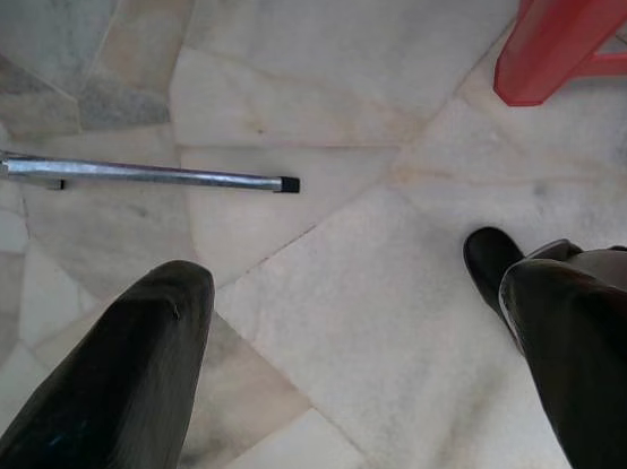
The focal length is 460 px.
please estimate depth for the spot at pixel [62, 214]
About 75.8 centimetres from the camera.
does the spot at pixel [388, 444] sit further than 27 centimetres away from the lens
yes
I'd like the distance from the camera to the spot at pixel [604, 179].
Looks like 56.4 centimetres.
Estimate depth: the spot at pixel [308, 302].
The spot at pixel [308, 302] sits about 65.8 centimetres away.
